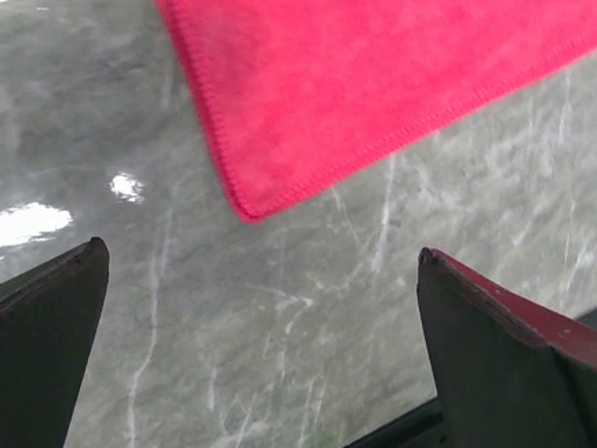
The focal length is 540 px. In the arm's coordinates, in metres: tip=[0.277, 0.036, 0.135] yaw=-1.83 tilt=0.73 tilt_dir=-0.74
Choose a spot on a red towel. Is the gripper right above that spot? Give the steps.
Red towel: at (349, 3)
Where the gripper would land: (170, 170)
Error right in the picture ≈ 0.090 m
Error up in the picture ≈ 0.081 m
Picture right, in the arm's axes = (cos(yaw), sin(yaw)) = (cos(-1.83), sin(-1.83)) = (-0.256, -0.967)
Picture up, in the arm's axes = (-sin(yaw), cos(yaw)) = (0.967, -0.256)
Move = error right × picture right + error up × picture up = 0.090 × (-0.256, -0.967) + 0.081 × (0.967, -0.256) = (0.055, -0.108) m
Target = tip + move = (0.277, 0.036) + (0.055, -0.108) = (0.332, -0.072) m
Length of the move = √(0.055² + (-0.108)²) = 0.121 m
Lined up (within 0.02 m)? 0.121 ≥ 0.02, so no
